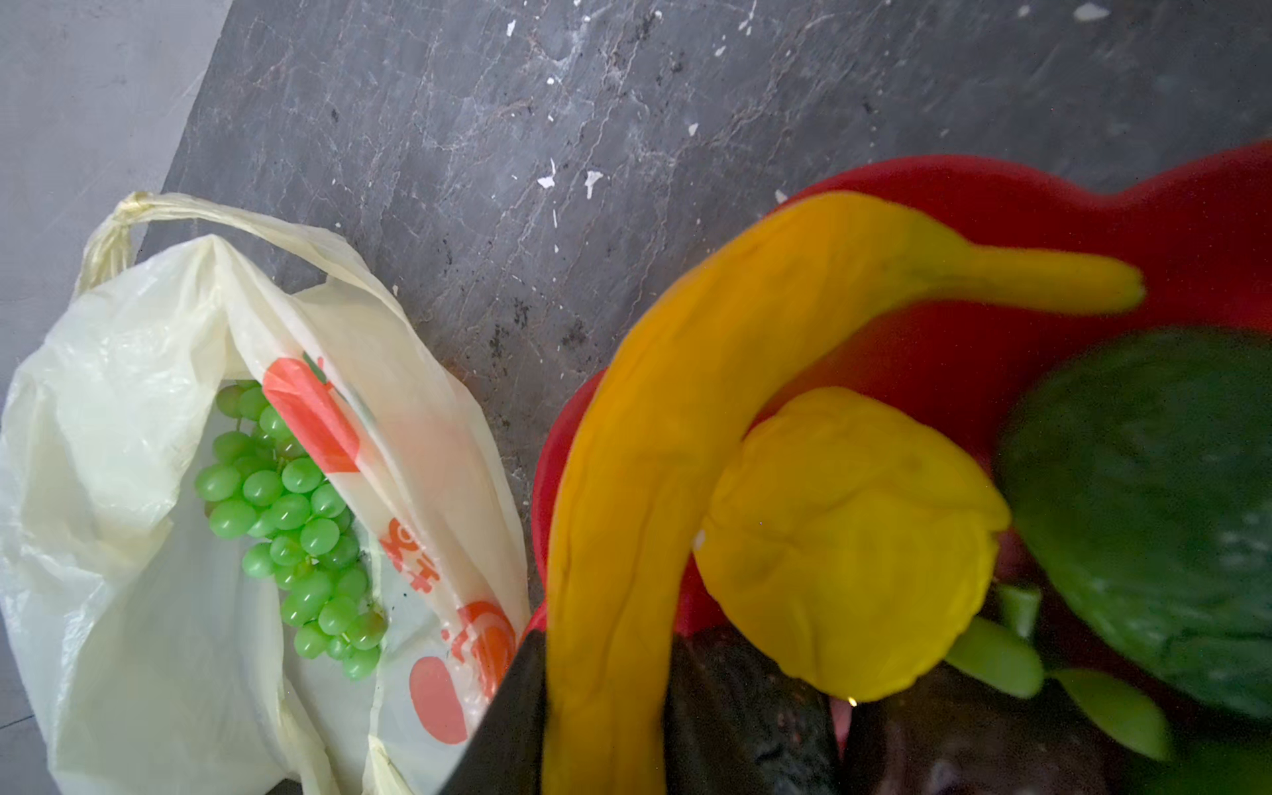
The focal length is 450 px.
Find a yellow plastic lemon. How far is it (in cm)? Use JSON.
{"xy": [845, 553], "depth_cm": 9.5}
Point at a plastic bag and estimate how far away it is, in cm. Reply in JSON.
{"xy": [174, 697], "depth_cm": 23.1}
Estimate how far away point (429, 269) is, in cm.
24.3
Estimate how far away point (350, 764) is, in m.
0.285
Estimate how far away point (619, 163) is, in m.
0.189
